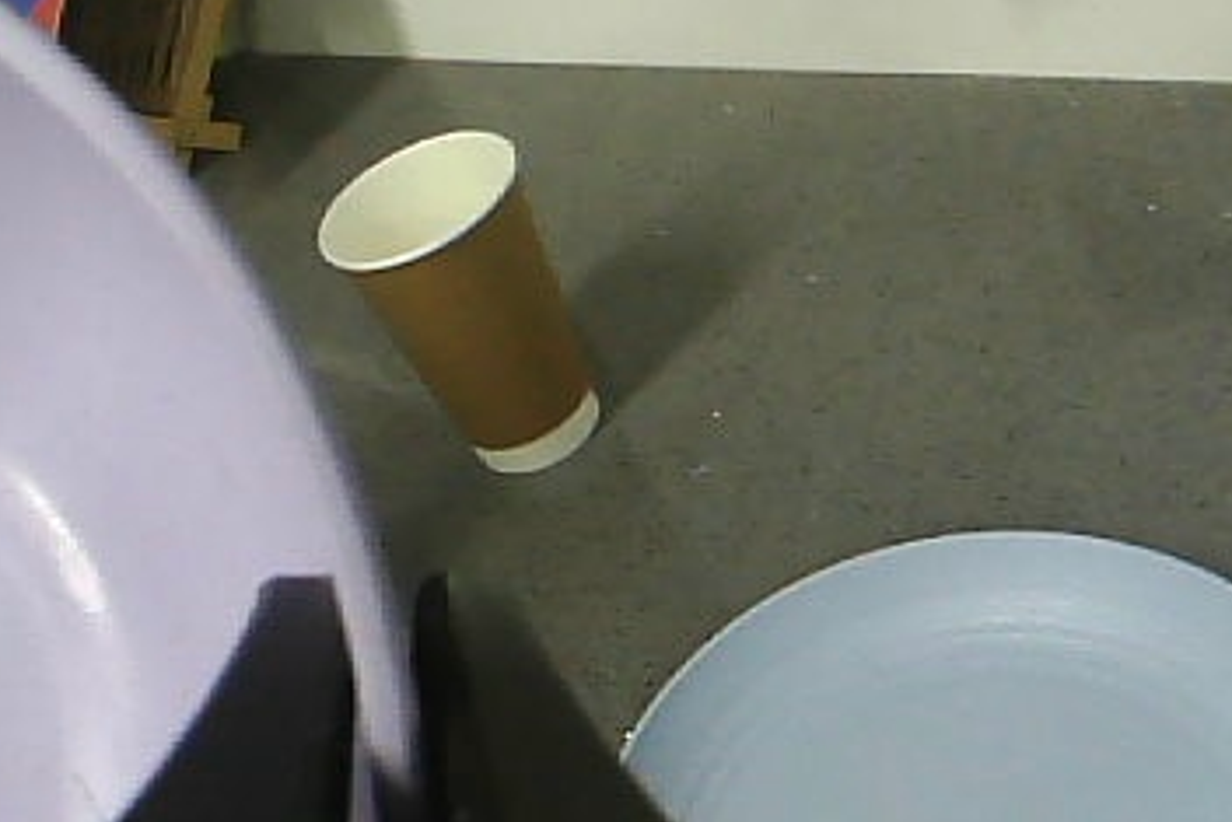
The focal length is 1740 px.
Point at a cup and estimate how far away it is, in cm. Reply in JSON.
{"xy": [474, 229], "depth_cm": 67.2}
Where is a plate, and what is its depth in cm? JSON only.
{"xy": [1048, 788], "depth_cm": 50.5}
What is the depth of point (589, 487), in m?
0.709
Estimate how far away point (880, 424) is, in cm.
67.0
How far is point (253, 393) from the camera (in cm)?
13.5
